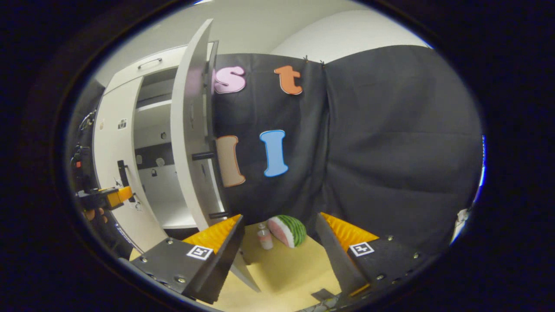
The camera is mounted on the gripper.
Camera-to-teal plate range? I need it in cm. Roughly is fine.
The camera can't see the teal plate from here.
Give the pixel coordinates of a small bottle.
<265, 237>
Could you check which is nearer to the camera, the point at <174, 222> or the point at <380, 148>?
the point at <174, 222>
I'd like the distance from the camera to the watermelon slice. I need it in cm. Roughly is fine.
56 cm
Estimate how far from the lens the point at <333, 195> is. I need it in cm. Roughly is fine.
91 cm
